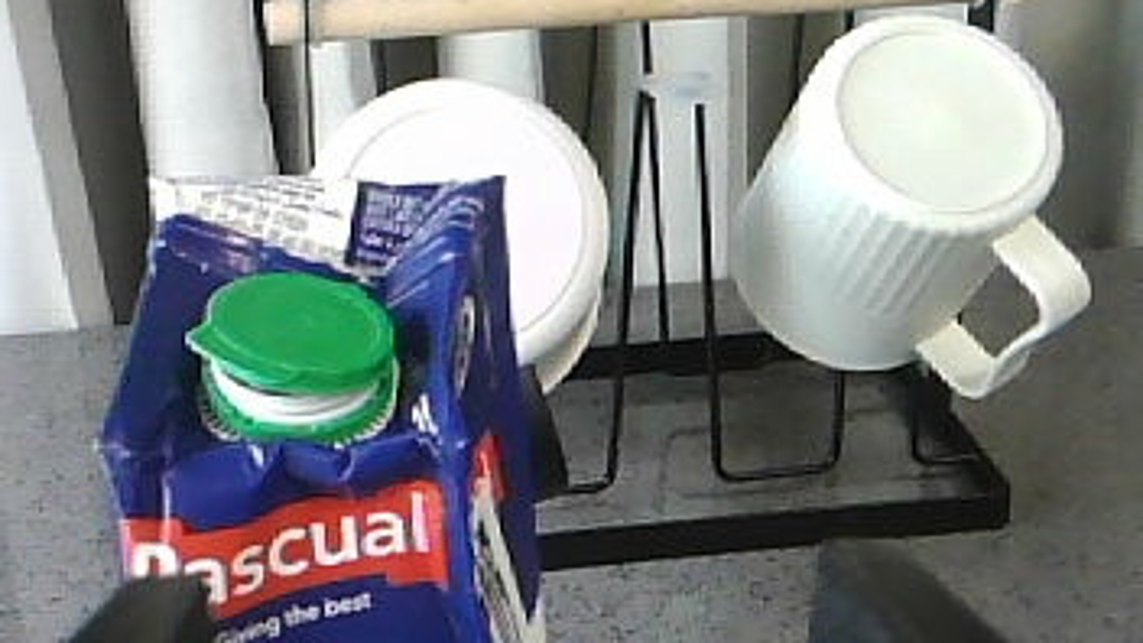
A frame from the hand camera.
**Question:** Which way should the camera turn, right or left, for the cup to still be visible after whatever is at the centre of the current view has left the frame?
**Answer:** right

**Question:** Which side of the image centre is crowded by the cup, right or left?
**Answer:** right

